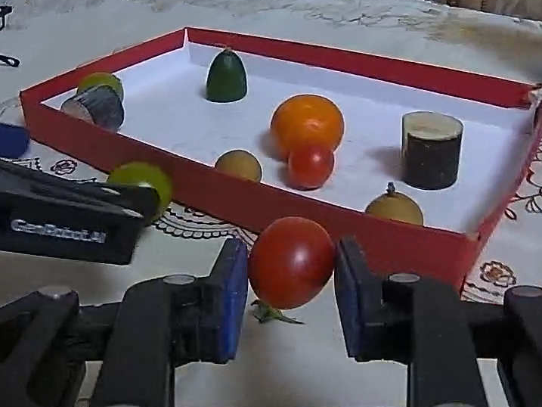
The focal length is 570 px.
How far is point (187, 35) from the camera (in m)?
0.51
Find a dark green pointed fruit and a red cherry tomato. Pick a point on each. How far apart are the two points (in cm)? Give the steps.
Dark green pointed fruit: pixel (227, 73), depth ≈ 41.7 cm
Red cherry tomato: pixel (311, 161), depth ≈ 30.8 cm
Offset in the image plane ≈ 8.2 cm
Depth offset = 41.7 - 30.8 = 10.9 cm
Total distance = √(offset in the image plane² + depth offset²) = √(8.2² + 10.9²) = 13.6 cm
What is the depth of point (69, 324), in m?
0.08
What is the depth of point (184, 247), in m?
0.27
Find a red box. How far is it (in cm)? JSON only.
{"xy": [394, 246], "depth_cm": 23.1}
